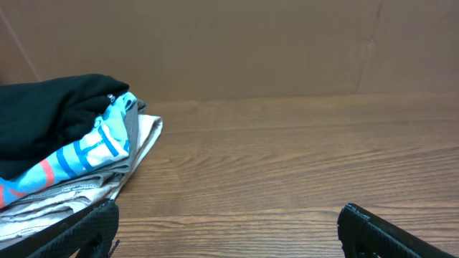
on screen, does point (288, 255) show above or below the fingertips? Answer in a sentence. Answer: In the image, point (288, 255) is below the fingertips.
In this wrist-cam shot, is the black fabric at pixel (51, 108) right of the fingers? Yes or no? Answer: no
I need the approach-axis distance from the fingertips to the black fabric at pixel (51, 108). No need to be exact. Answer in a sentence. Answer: Only counting the approach direction, the black fabric at pixel (51, 108) is forward of the fingertip plane by 23 cm.
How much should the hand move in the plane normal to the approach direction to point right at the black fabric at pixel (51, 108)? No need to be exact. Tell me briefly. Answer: The gripper should go 25 cm left and 4 cm down.
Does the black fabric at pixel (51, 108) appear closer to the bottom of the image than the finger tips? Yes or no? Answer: No.
